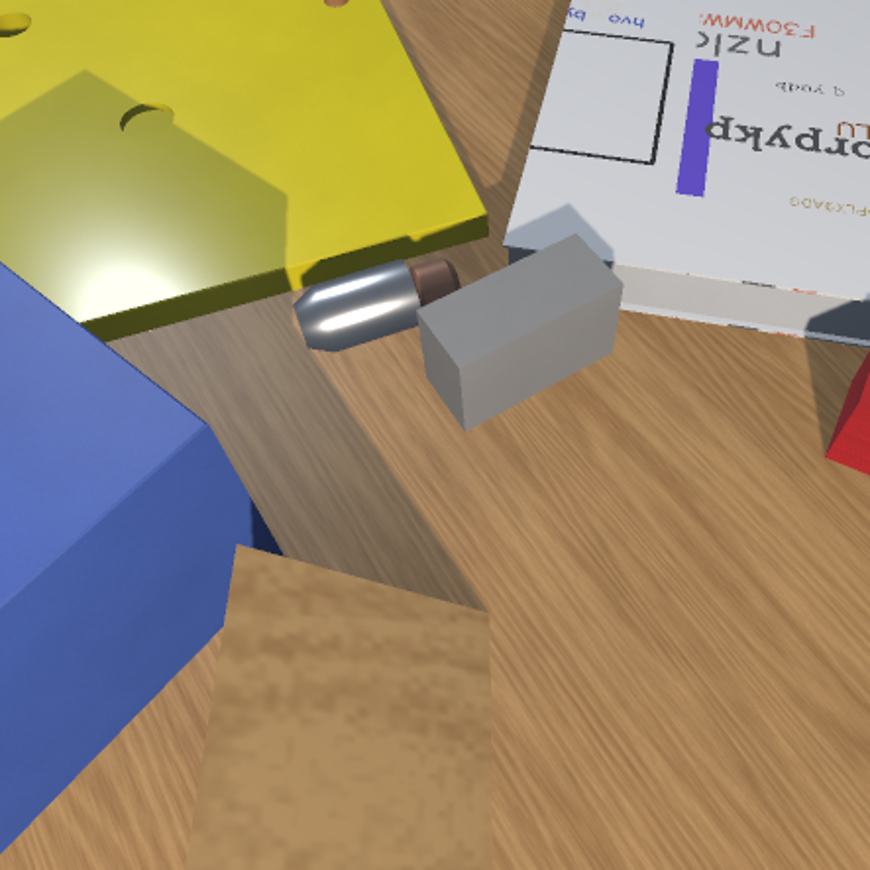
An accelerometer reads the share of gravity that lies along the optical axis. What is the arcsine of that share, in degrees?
59
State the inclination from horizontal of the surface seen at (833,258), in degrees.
0
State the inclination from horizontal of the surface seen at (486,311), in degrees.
0
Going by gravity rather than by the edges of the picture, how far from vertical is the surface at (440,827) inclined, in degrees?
47
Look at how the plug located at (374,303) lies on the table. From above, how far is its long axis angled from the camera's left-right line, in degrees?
20
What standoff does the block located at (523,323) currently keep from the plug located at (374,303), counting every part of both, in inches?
0.5
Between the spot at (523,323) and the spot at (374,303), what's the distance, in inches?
1.9
